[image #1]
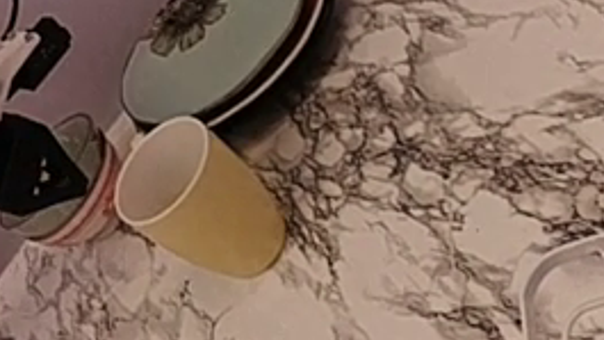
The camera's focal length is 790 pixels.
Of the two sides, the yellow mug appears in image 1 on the left.
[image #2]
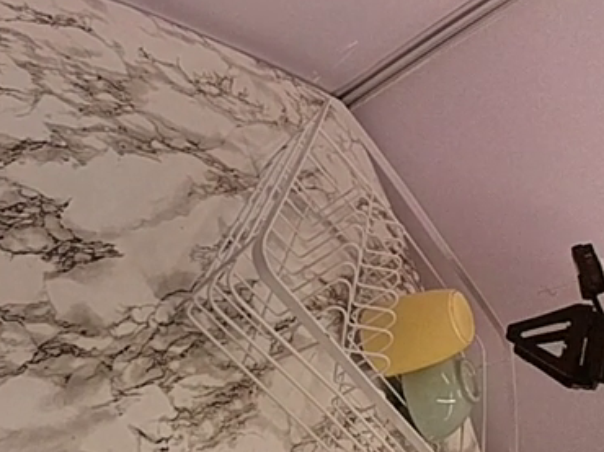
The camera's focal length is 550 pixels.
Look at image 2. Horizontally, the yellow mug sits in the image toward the right.
